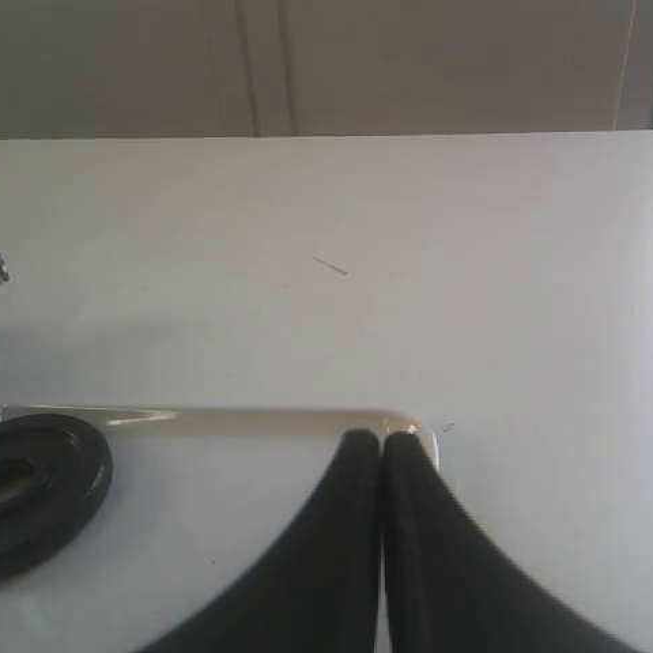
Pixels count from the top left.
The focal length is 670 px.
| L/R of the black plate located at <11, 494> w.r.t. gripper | left |
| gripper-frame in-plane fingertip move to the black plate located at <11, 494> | 18.2 cm left, then 13.8 cm down |
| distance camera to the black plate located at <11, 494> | 33.9 cm |
